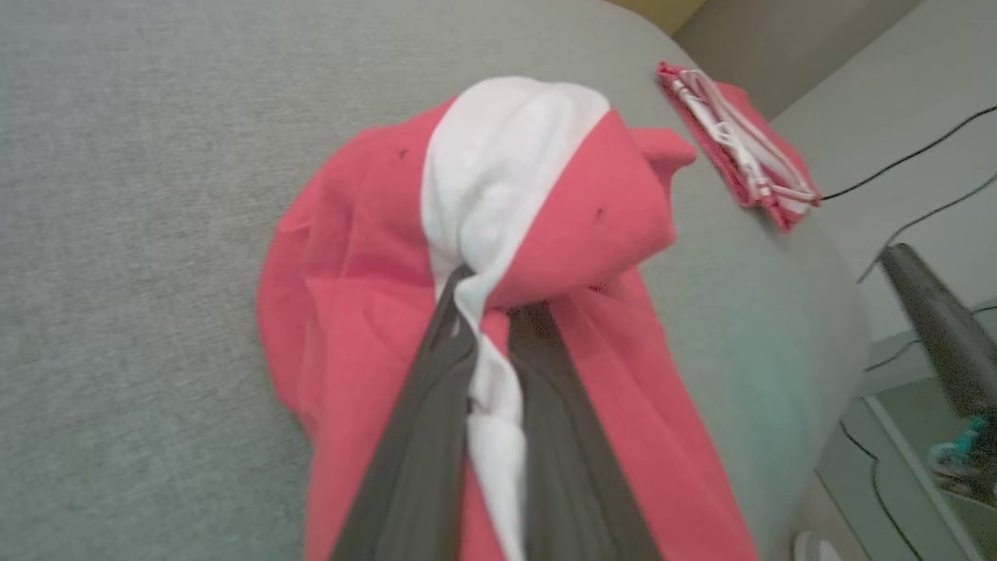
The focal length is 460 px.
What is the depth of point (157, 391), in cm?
13.1
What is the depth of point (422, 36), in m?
0.28
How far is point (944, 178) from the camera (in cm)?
77.4
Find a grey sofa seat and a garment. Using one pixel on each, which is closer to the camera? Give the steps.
Grey sofa seat: at (137, 78), depth ≈ 17.8 cm
Garment: at (755, 158), depth ≈ 40.3 cm
Comparison: 17.8 < 40.3
Closer: grey sofa seat
